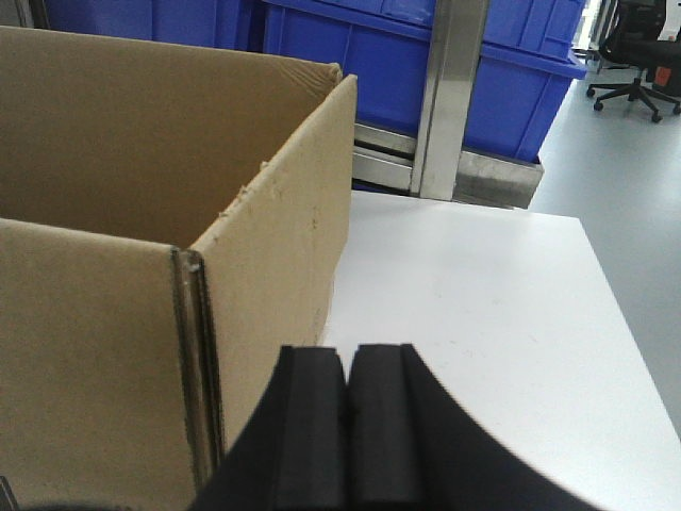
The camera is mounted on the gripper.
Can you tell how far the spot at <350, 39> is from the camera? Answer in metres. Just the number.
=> 0.776
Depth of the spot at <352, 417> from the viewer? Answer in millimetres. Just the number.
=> 86
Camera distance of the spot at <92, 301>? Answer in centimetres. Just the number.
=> 18.3
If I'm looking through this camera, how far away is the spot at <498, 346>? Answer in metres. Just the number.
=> 0.534
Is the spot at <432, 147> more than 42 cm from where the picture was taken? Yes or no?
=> Yes
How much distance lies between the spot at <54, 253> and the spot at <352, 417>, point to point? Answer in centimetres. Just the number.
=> 13.5
